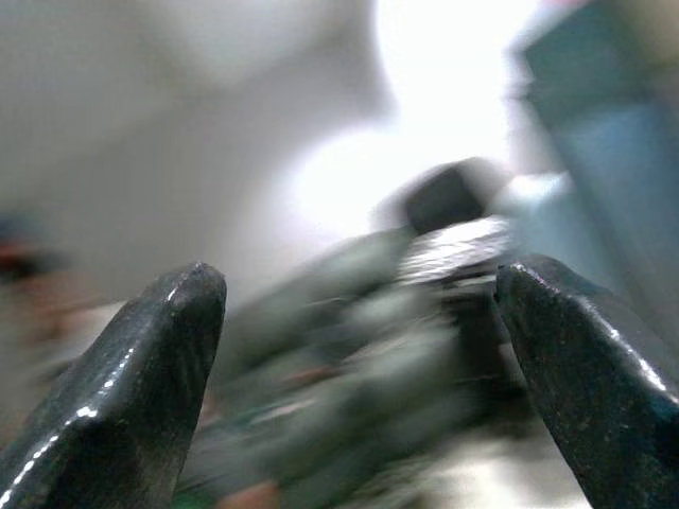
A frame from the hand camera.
- farther-by the spot at (613, 222) vs the spot at (164, 380): 82.4 cm
- distance from camera to the spot at (590, 327): 6.7 cm
- the spot at (180, 441) observed depth: 7.6 cm
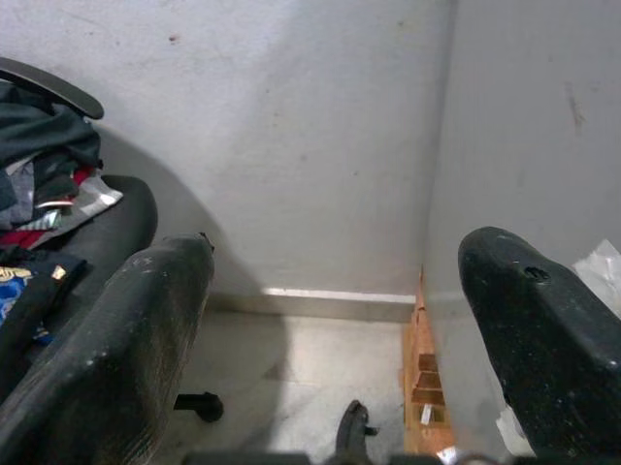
- distance from camera to the spot at (355, 178): 72.7 cm
- the spot at (245, 107) observed depth: 66.6 cm
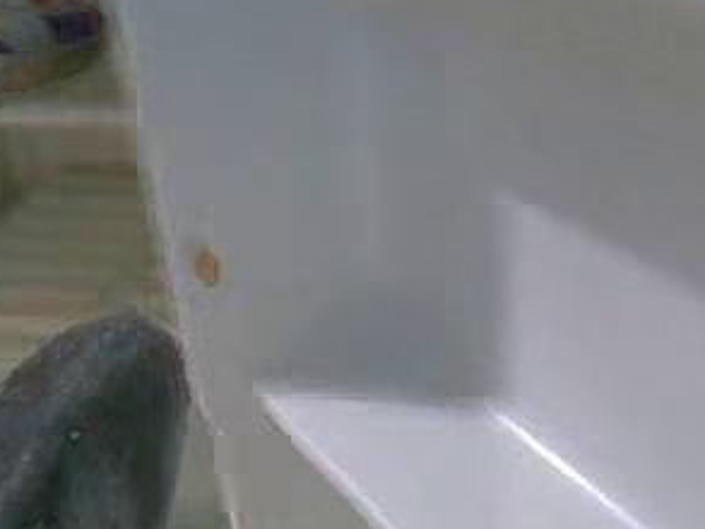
- distance from camera to the spot at (513, 258): 31.9 cm
- the spot at (162, 462) observed depth: 9.9 cm
